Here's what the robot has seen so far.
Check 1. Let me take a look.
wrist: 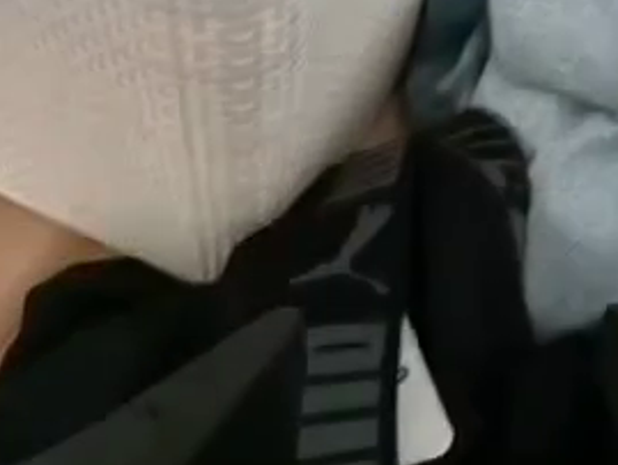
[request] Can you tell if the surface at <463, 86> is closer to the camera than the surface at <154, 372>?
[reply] No.
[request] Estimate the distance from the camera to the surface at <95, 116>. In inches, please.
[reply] Roughly 7.8 in from the viewpoint.
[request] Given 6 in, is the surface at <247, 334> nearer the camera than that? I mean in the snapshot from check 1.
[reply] Yes.
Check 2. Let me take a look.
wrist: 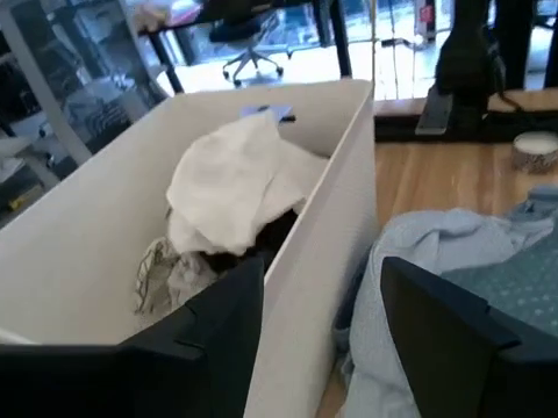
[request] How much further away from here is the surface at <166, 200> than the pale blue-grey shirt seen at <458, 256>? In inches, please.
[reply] Looks like 6.9 in.
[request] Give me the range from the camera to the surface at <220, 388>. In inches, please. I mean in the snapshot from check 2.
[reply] It's 2.5 in away.
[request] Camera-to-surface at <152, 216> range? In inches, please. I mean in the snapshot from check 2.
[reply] Around 20.4 in.
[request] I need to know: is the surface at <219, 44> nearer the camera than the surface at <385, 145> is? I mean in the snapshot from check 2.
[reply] No.
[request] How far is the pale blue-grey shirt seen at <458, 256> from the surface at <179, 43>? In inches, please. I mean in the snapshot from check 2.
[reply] Looks like 152.1 in.
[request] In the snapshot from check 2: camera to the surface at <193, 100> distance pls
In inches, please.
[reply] Its depth is about 21.4 in.
